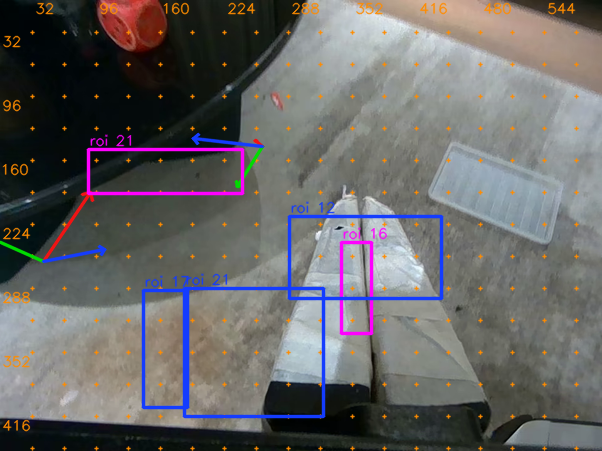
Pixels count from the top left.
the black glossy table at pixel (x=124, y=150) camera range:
0.371 metres.
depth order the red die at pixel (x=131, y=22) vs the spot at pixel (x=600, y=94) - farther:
The spot at pixel (x=600, y=94).
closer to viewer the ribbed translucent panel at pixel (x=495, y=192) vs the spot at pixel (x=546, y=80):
The ribbed translucent panel at pixel (x=495, y=192).
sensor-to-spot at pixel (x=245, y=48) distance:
0.454 metres.
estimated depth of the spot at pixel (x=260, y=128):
0.988 metres.
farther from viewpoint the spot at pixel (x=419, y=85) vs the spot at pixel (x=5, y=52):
The spot at pixel (x=419, y=85).
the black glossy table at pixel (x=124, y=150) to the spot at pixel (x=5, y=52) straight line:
0.220 metres.
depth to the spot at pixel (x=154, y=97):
0.410 metres.
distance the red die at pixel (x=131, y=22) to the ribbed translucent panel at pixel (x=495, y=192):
0.772 metres.
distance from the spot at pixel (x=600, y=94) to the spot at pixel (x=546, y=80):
0.147 metres.
